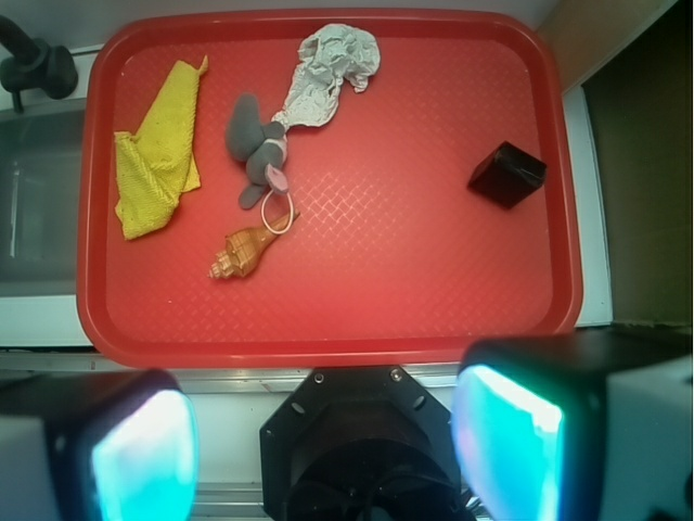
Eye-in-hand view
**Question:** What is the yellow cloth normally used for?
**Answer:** It's normally used for wiping and cleaning surfaces.

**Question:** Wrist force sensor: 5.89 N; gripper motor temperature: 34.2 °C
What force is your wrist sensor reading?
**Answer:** My wrist force sensor is reading 5.89 N.

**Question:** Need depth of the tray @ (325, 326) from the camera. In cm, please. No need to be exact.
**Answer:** 30 centimeters

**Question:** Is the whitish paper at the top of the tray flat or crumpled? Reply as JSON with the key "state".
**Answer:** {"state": "crumpled"}

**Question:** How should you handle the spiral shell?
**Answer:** I should grip it gently around its thicker part, as a shell can chip or crack if it's squeezed hard or dropped.

